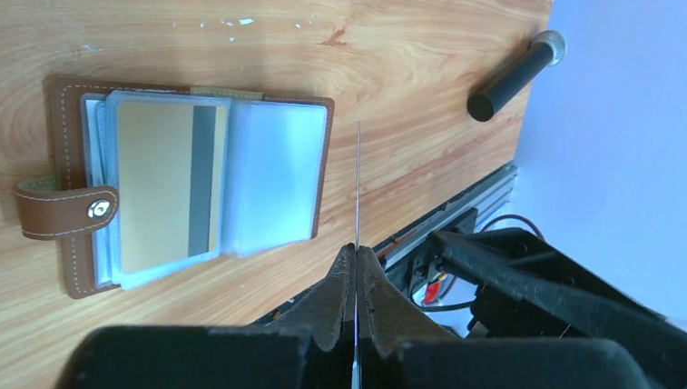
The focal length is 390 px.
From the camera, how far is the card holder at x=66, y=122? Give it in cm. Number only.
17
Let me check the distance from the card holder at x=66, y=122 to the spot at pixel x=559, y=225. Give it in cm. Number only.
79
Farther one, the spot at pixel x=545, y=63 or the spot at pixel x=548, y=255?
spot at pixel x=545, y=63
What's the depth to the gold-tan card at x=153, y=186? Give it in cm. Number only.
20
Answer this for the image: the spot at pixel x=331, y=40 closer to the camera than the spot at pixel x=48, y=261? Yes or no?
No
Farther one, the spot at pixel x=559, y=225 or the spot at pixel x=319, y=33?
spot at pixel x=559, y=225
